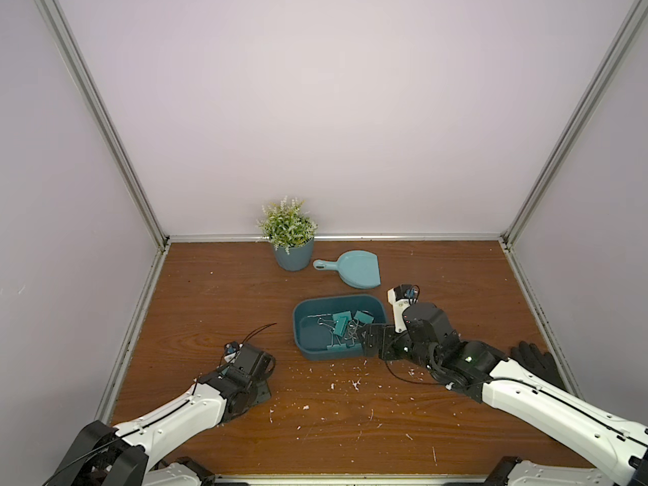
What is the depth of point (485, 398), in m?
0.540
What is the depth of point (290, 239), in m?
1.038
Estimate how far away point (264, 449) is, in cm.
82.5
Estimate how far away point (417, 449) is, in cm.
81.6
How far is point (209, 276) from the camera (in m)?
1.142
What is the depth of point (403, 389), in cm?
90.6
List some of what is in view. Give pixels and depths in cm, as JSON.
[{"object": "potted green plant", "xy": [286, 224], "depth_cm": 102.9}]
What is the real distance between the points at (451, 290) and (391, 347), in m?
0.504
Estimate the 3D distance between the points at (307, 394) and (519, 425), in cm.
49.8
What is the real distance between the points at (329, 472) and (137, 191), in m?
0.922
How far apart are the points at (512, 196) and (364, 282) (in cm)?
52.6
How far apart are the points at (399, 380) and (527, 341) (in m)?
0.551
